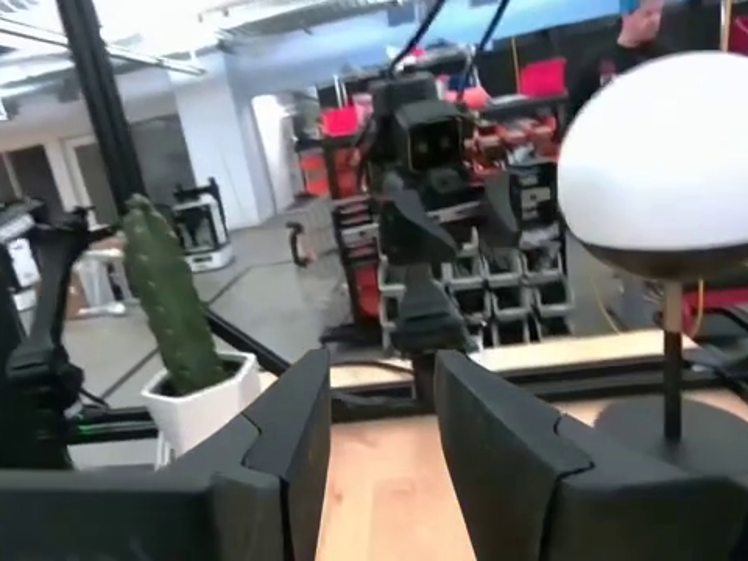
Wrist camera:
Could you tell me how far to the left or right the white lamp globe is from the fingers in inches? -> right 10.8
Would the hand remain short of the white lamp globe following a 8 in forward move along its axis? (Y/N) -> Y
